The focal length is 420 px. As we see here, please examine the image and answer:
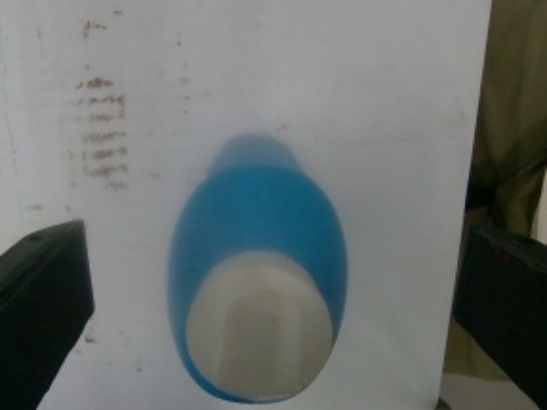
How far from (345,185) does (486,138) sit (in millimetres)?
187

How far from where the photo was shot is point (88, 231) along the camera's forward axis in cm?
27.0

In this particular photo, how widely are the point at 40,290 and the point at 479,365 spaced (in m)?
0.411

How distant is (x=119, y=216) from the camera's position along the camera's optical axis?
0.270 m

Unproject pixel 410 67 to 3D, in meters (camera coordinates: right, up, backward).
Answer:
(0.084, 0.084, -0.266)

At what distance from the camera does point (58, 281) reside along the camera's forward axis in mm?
79

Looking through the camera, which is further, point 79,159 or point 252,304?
point 79,159

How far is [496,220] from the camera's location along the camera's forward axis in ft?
1.341

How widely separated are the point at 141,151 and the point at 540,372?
0.237m

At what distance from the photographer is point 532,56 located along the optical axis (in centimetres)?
35.1

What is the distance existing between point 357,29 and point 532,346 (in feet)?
0.734

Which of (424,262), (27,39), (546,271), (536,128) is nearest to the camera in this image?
(546,271)

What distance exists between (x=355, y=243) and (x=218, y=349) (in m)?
0.213

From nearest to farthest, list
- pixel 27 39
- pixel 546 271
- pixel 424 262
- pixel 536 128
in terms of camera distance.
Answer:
pixel 546 271, pixel 27 39, pixel 424 262, pixel 536 128

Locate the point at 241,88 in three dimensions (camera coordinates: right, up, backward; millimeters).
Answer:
(-21, 73, -261)

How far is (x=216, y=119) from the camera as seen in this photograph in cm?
26.3

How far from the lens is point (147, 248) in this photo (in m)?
0.276

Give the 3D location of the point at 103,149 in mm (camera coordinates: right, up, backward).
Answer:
(-111, 36, -260)

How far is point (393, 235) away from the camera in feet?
0.939

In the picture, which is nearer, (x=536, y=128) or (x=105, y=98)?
(x=105, y=98)

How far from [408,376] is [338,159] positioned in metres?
0.168

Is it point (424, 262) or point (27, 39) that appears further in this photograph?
point (424, 262)

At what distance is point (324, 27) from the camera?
25.8 cm
